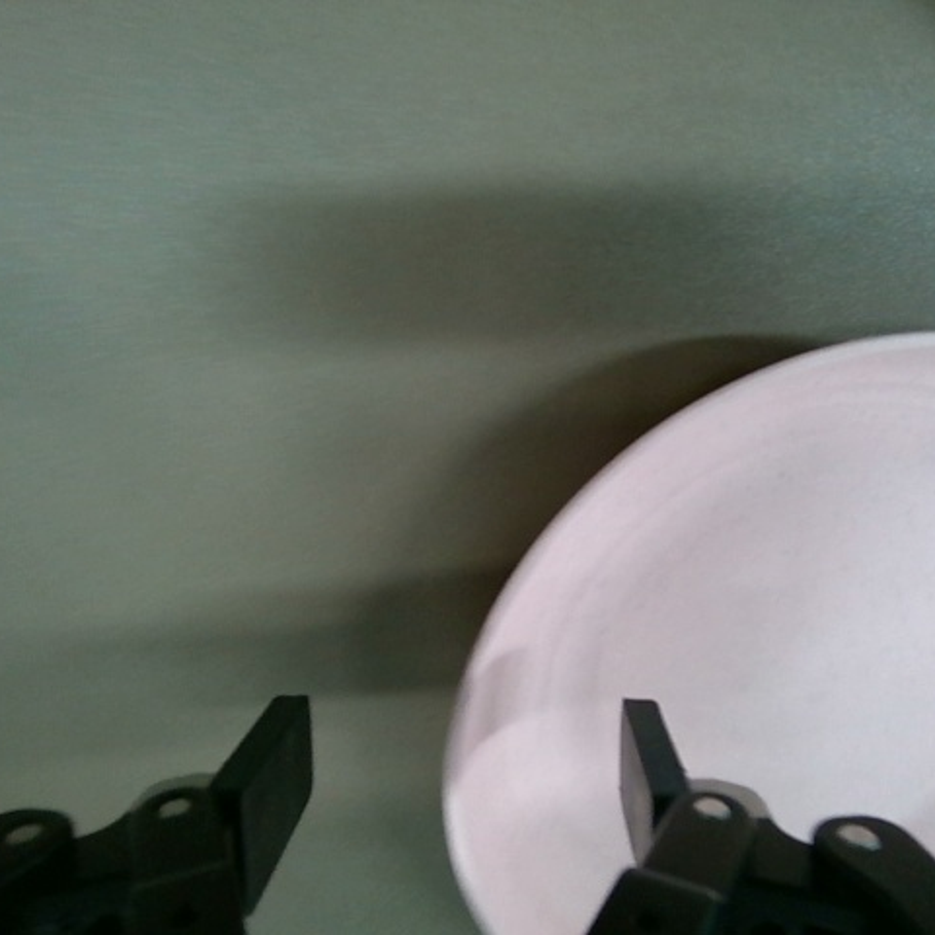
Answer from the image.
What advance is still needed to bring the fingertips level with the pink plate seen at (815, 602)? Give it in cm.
3.3 cm
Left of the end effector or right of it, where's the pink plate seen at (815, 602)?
right
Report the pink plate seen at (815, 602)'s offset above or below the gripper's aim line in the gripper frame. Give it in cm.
up by 2.7 cm
